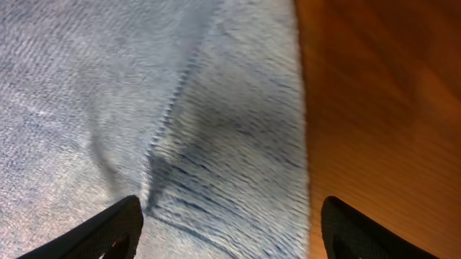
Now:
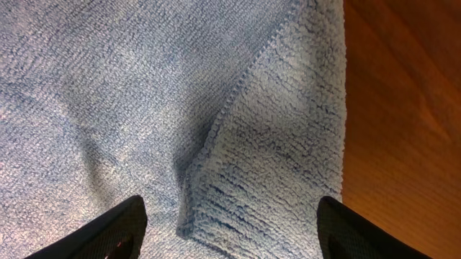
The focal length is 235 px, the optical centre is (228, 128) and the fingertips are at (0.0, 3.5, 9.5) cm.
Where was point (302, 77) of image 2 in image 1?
[250, 50]
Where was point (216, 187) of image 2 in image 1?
[179, 168]
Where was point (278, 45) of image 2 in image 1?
[222, 20]
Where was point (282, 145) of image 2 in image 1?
[241, 122]
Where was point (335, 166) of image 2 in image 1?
[295, 140]
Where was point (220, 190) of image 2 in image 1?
[183, 170]
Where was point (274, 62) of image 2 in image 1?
[220, 37]
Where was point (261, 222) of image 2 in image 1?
[228, 201]
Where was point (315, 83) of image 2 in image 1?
[264, 56]
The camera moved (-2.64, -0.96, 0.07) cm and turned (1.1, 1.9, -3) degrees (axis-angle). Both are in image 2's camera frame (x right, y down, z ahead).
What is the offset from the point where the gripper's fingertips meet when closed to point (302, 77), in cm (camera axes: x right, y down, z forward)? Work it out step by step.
Same point in image 1: (250, 50)
Lens distortion: small
With the camera's turn undone = (250, 50) rotated by (-1.1, -1.9, 3) degrees = (246, 56)
Parallax in x = 246 - 302 = -56 px
Pixels from centre = 246 - 228 = 18 px
Depth = (focal length × move right - pixels from centre × move ahead) / parallax = (235 × (-2.64) - 18 × 0.07) / (-56) = (-620.4 - 1.26) / (-56) = -621.66 / (-56) = 11.1 cm
Right of the camera = (x - centre x) × depth / focal length = (302 - 228) × 11.1 / 235 = 3.5 cm
Down from the camera = (y - centre y) × depth / focal length = (77 - 128) × 11.1 / 235 = -2.4 cm
From the fingertips = (right, down, depth) - fingertips = (3.5, -2.4, 11.1) - (0.0, 3.5, 9.5) = (3.5, -5.9, 1.6) cm
Is that point where the fingertips would close? no
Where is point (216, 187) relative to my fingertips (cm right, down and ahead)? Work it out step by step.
Same point in image 1: (179, 168)
Lens distortion: small
With the camera's turn undone = (179, 168) rotated by (-1.1, -1.9, 3) degrees = (168, 170)
Parallax in x = 168 - 216 = -48 px
Pixels from centre = 168 - 228 = -60 px
Depth = (focal length × move right - pixels from centre × move ahead) / parallax = (235 × (-2.64) - (-60) × 0.07) / (-48) = (-620.4 - (-4.2)) / (-48) = -616.2 / (-48) = 12.8 cm
Right of the camera = (x - centre x) × depth / focal length = (216 - 228) × 12.8 / 235 = -0.7 cm
Down from the camera = (y - centre y) × depth / focal length = (187 - 128) × 12.8 / 235 = 3.2 cm
From the fingertips = (right, down, depth) - fingertips = (-0.7, 3.2, 12.8) - (0.0, 3.5, 9.5) = (-0.7, -0.3, 3.3) cm
Is that point where the fingertips would close? no
